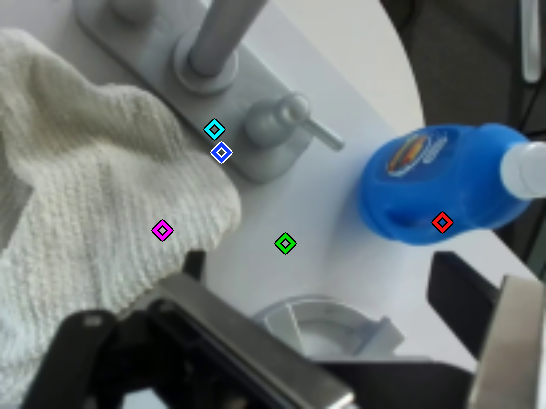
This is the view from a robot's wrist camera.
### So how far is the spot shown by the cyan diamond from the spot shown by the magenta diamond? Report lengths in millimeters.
roughly 72 mm

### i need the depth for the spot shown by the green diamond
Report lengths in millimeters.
roughly 269 mm

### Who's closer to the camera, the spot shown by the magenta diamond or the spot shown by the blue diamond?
the spot shown by the magenta diamond

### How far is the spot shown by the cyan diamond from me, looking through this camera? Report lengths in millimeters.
roughly 239 mm

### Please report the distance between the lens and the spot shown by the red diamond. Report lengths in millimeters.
roughly 212 mm

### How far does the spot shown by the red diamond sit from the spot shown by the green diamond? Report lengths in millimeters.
roughly 96 mm

